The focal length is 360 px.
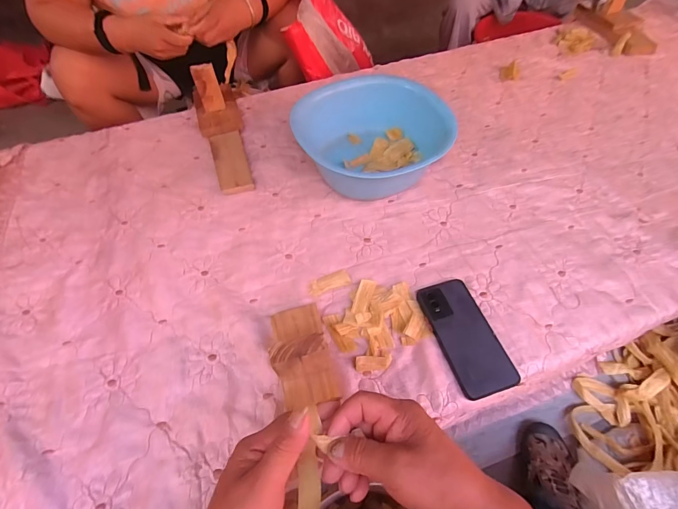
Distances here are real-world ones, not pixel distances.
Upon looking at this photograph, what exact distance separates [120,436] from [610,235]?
788mm

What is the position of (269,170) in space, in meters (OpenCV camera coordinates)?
(-0.135, -0.163, 0.708)

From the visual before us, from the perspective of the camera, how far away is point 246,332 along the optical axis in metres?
0.52

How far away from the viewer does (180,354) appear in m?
0.51

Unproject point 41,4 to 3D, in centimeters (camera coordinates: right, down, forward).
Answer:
(-60.2, -50.6, 73.4)

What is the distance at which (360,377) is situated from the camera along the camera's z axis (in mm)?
484

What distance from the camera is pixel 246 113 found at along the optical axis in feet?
2.67

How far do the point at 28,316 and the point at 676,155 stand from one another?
1.18 metres

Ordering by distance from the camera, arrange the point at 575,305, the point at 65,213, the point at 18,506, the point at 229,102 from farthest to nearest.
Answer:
the point at 229,102
the point at 65,213
the point at 575,305
the point at 18,506

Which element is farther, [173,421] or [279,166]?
[279,166]

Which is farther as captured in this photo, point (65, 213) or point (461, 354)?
point (65, 213)

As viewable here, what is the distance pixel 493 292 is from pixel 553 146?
38.4cm

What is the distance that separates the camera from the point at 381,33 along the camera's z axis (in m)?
1.72

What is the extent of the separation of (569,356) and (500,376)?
11.2 centimetres

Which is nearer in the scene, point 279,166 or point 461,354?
point 461,354

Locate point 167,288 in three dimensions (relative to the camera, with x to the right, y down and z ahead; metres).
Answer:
(-0.265, 0.053, 0.562)

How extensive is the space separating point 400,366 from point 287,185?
0.39 metres

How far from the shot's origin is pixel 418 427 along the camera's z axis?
289mm

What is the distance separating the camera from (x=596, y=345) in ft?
1.68

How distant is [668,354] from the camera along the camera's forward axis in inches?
30.53

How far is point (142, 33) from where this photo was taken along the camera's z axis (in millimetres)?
728

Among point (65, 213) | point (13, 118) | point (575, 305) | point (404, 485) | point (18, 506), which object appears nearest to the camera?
point (404, 485)

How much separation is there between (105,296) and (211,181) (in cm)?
27.0
